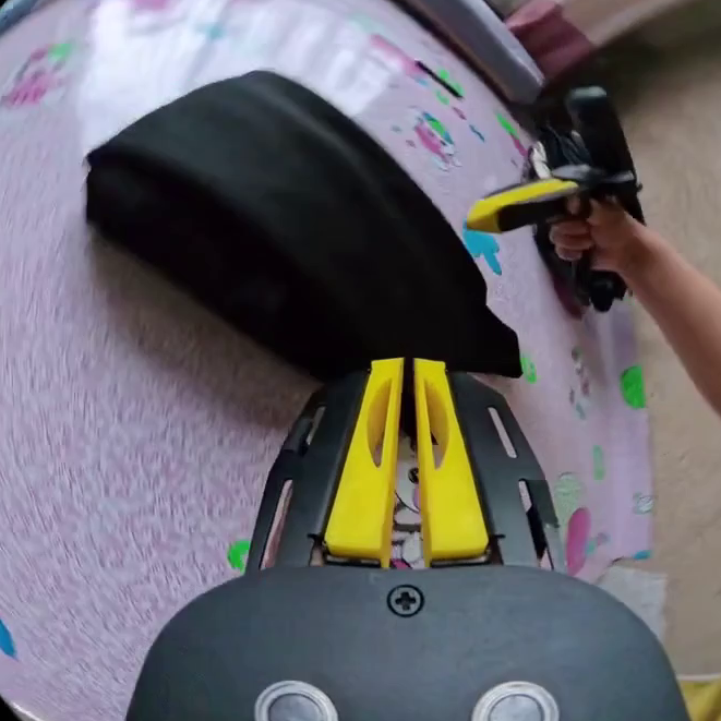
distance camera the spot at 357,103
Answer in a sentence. The spot at 357,103 sits about 347 mm away.
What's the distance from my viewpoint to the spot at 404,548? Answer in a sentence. It's 213 mm away.
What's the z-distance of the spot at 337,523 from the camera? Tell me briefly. 67 mm.
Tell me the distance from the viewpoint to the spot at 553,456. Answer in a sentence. That's 395 mm.
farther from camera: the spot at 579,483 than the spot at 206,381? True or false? true
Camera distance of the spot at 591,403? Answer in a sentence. That's 556 mm.
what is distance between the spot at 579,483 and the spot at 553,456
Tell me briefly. Just about 132 mm.
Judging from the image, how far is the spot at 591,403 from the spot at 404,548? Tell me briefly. About 595 mm, straight-line.
